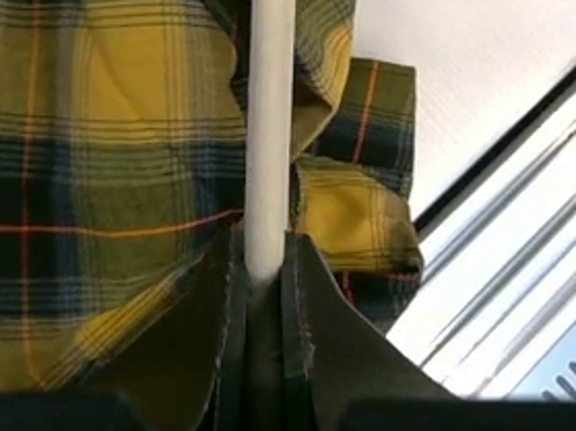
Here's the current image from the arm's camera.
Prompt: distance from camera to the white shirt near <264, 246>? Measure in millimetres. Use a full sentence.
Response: This photo doesn't show any white shirt.

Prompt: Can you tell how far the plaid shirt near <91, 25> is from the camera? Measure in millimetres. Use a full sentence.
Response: The estimated depth of the plaid shirt near <91, 25> from the camera is 326 mm.

